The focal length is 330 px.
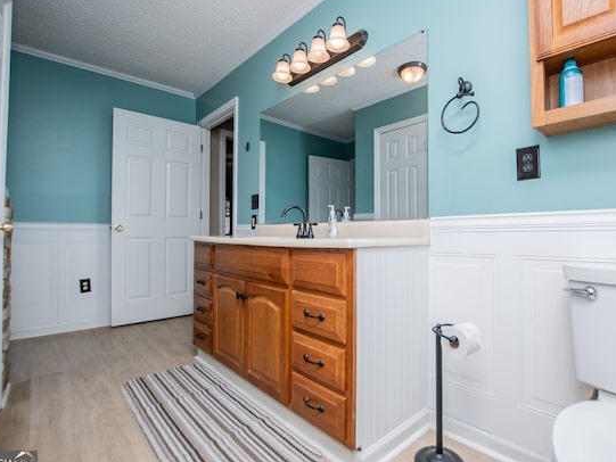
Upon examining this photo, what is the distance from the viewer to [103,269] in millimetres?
3205

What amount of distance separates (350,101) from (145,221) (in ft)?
7.76

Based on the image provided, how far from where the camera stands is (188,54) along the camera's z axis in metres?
2.85

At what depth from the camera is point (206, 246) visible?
2126mm

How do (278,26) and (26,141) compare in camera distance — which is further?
(26,141)

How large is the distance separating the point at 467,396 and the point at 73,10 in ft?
10.9

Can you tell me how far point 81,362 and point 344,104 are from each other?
94.2 inches

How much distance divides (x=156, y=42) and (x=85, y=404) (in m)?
2.55

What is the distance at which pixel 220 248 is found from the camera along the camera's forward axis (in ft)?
6.42

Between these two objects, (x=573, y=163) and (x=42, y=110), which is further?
(x=42, y=110)

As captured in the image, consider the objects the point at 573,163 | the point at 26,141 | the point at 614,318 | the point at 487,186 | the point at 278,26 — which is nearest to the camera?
the point at 614,318

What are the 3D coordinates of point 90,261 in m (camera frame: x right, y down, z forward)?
(-1.98, 0.28, 3.15)

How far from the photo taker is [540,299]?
1.12m

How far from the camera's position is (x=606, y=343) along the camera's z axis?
852 millimetres

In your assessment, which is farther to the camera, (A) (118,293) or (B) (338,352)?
(A) (118,293)

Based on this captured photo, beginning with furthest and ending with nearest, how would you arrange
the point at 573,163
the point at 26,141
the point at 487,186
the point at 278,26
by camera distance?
the point at 26,141 > the point at 278,26 > the point at 487,186 > the point at 573,163

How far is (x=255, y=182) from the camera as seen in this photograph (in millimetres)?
2632

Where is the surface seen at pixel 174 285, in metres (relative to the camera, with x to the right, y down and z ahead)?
(-1.34, 0.55, 3.43)

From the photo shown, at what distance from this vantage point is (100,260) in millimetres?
3192

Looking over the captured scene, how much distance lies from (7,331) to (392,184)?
226cm

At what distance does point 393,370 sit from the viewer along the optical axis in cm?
126

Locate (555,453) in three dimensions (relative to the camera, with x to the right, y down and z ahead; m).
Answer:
(0.52, 0.47, 0.65)

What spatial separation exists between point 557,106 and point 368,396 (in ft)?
4.02
